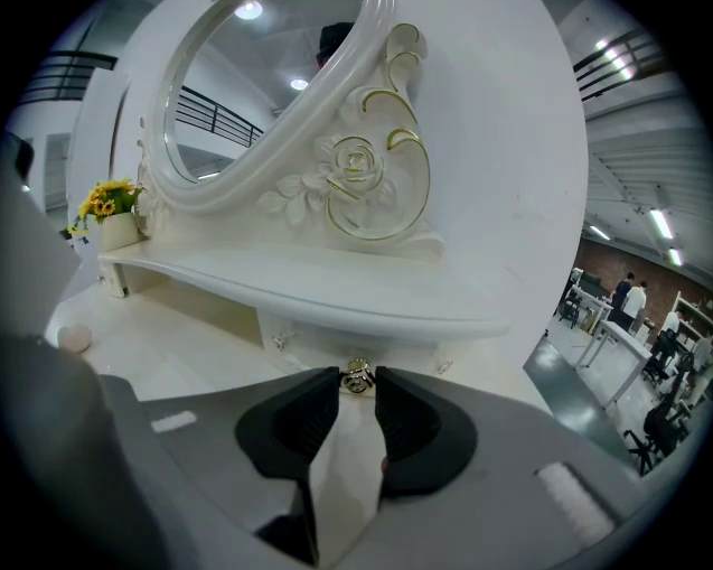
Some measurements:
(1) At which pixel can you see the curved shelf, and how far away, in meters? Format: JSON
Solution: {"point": [336, 295], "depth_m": 0.092}
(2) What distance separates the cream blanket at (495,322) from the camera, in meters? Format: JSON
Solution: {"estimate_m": null}
